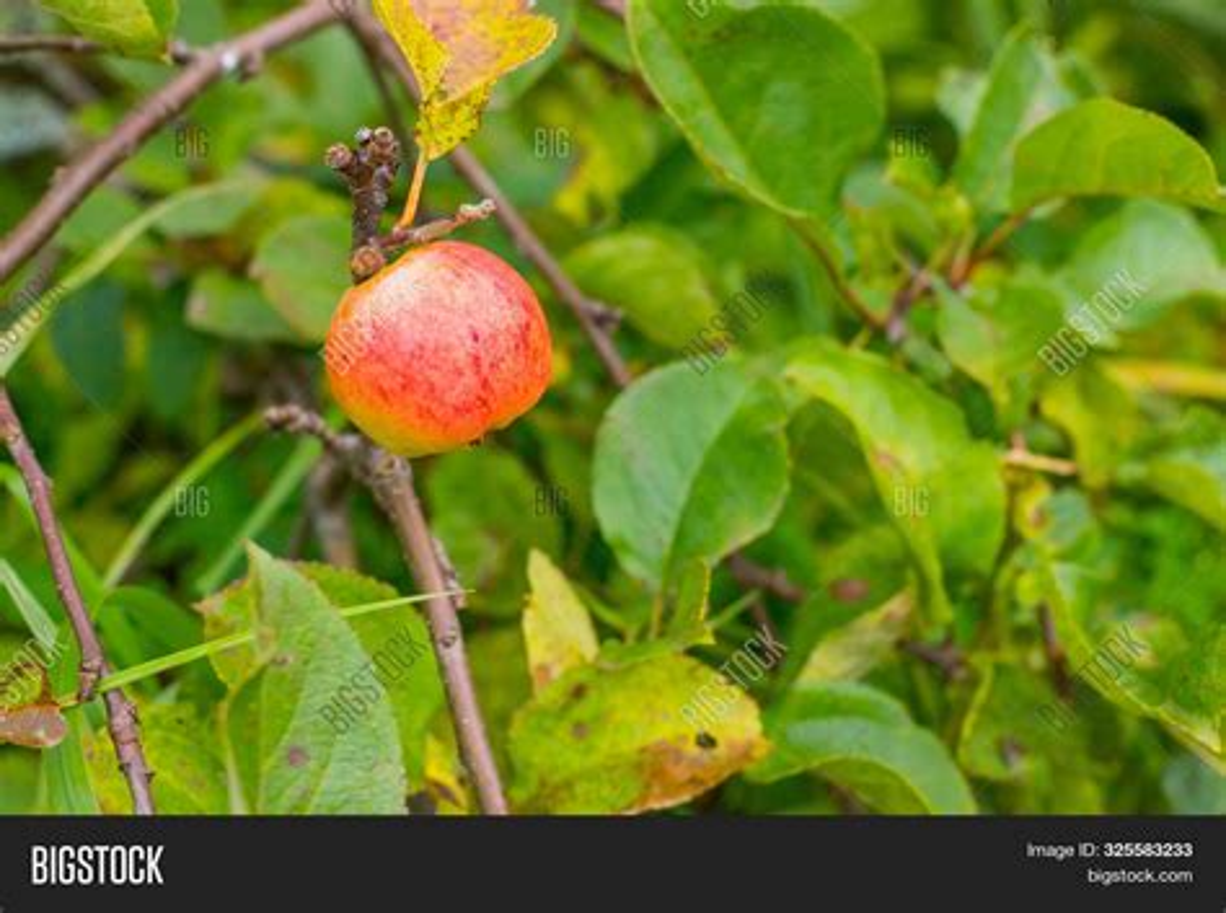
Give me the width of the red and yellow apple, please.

about 1.9 in

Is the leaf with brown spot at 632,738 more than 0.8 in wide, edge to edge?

yes

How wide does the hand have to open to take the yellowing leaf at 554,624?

about 0.7 in

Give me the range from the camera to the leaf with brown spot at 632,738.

about 27.0 in

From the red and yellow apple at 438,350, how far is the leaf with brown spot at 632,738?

about 5.8 in

